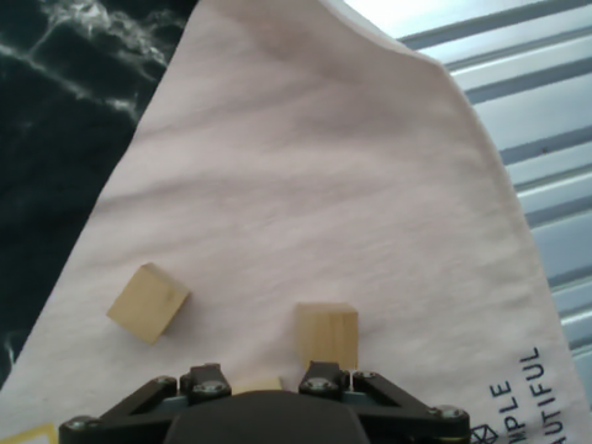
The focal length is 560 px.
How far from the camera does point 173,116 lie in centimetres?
31.3

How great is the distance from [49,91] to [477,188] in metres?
0.247

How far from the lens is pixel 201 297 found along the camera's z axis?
1.029 ft

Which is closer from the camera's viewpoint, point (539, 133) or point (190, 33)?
point (190, 33)

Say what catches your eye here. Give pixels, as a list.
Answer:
- small block (262, 384)

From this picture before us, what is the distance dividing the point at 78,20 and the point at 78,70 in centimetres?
2.9

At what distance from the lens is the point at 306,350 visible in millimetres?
294

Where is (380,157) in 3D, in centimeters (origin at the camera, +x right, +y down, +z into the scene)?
(4.9, -3.7, 32.2)

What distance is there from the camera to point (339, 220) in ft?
1.052

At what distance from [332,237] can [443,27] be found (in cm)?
13.9

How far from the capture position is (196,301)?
1.029 ft

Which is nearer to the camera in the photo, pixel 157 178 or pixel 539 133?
pixel 157 178

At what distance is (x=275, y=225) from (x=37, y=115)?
0.146m

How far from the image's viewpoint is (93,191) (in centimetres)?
30.8

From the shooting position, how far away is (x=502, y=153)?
1.095 ft

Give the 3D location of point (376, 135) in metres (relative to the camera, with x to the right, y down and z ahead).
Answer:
(0.046, -0.050, 0.322)

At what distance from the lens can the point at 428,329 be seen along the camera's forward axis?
0.325 m
